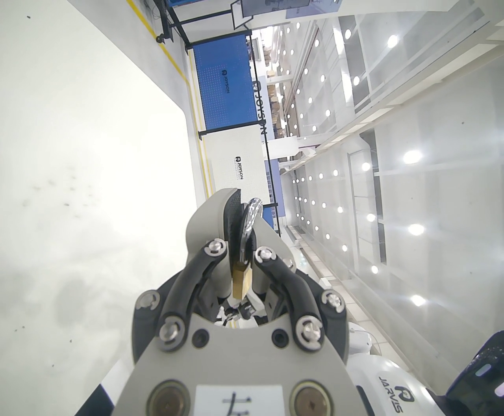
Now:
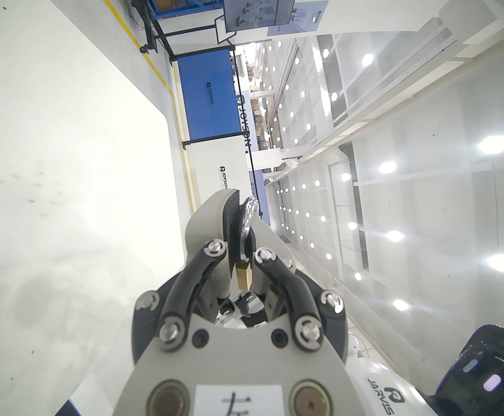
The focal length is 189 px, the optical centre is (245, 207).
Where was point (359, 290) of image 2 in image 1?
[375, 283]
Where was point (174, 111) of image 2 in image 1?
[190, 100]
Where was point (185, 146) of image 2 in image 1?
[201, 136]
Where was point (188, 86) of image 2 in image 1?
[203, 74]
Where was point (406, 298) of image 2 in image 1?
[423, 293]
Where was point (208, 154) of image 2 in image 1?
[224, 144]
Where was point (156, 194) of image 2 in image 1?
[176, 189]
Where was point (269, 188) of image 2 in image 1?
[284, 177]
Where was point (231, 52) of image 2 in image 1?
[248, 36]
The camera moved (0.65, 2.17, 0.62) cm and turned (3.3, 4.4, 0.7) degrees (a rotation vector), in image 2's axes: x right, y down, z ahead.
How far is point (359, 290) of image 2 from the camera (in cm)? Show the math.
Match in image 1: (375, 283)
Lens distortion: small
Without the rotation = (375, 283) rotated by (-3.3, -4.4, -0.7) degrees = (358, 290)
Parallax in x = 358 − 359 = -1 px, too small to triangulate
Depth ≈ 525.9 cm
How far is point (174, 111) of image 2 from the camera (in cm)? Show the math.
Match in image 1: (190, 100)
Lens distortion: small
Without the rotation = (190, 100) rotated by (-3.3, -4.4, -0.7) degrees = (175, 112)
Parallax in x = 175 − 174 = 1 px, too small to triangulate
Depth ≈ 302.3 cm
